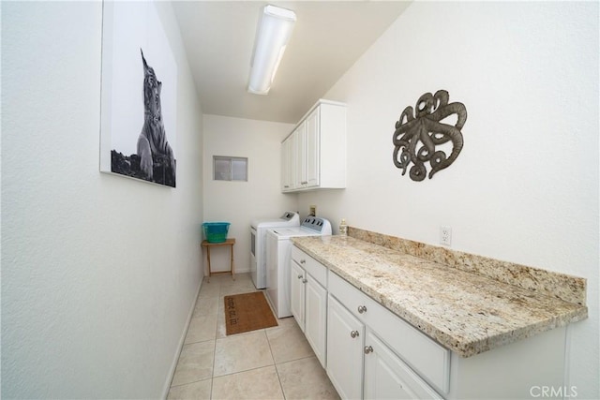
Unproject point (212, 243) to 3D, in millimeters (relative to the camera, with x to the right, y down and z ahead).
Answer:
(-1277, 628, 3008)

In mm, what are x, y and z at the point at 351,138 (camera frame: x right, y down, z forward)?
(528, -639, 2133)

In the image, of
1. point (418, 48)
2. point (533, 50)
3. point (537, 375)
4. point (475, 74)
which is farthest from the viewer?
point (418, 48)

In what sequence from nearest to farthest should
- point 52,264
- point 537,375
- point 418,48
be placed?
point 52,264 < point 537,375 < point 418,48

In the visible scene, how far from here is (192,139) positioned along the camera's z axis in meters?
2.33

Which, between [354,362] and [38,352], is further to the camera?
[354,362]

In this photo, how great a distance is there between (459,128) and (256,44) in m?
1.65

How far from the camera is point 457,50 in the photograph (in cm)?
117

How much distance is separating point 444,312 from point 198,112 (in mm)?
3161

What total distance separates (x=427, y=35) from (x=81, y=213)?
78.0 inches

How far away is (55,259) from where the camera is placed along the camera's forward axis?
0.52 meters

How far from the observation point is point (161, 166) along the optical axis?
1211 millimetres

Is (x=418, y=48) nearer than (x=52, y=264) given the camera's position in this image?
No

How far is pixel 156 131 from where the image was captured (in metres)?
1.12

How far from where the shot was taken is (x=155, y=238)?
1.19 m

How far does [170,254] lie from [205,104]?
2.36 metres

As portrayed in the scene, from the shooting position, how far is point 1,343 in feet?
1.27

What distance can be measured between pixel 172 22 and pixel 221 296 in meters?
2.76

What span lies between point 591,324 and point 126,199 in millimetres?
1809

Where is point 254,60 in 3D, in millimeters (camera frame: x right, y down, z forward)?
(-415, -1276, 1886)

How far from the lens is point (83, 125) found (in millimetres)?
617

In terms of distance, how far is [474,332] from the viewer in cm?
60
